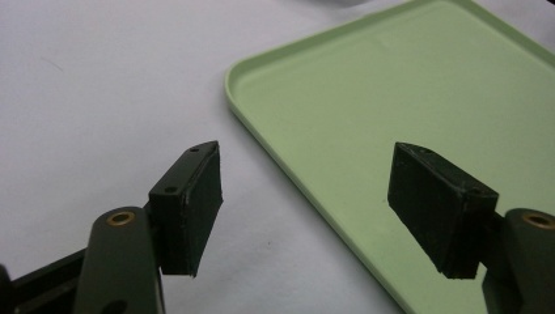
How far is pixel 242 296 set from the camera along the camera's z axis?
14.4 centimetres

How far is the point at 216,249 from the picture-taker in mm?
154

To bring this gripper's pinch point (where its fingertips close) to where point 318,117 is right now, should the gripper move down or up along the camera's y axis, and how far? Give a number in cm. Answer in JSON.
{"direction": "up", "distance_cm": 3.2}

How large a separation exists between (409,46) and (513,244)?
0.287m

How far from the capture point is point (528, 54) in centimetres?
34.8

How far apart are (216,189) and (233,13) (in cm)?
22.4

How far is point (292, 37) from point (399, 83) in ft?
0.355

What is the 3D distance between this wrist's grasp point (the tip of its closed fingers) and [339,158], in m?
0.091

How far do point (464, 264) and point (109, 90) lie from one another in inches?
8.59

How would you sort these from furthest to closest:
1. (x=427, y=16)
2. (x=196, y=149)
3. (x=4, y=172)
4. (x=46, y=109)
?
(x=427, y=16)
(x=46, y=109)
(x=4, y=172)
(x=196, y=149)

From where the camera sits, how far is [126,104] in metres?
0.192

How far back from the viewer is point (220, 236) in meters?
0.158

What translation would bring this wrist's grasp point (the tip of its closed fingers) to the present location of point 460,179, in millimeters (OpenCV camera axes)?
(40, 4, -35)

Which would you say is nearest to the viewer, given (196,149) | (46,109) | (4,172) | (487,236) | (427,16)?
(487,236)

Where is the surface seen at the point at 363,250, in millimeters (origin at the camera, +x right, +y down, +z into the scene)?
(48, 53, 160)

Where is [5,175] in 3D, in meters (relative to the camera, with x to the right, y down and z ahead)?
(-0.148, 0.010, 0.154)

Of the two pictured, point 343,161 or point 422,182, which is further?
point 343,161

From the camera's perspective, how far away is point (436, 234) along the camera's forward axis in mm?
80

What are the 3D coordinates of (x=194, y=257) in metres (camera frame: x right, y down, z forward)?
(-0.023, 0.027, 0.077)

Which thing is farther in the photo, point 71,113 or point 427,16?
point 427,16

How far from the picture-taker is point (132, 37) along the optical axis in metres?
0.226

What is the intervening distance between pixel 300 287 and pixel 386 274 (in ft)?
0.157

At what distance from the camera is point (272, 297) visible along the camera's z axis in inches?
5.78

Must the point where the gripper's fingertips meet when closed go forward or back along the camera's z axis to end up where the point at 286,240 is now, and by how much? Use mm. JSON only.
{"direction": "forward", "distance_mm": 52}

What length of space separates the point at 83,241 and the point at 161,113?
91mm

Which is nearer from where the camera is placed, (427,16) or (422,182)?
(422,182)

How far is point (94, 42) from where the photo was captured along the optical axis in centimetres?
21.6
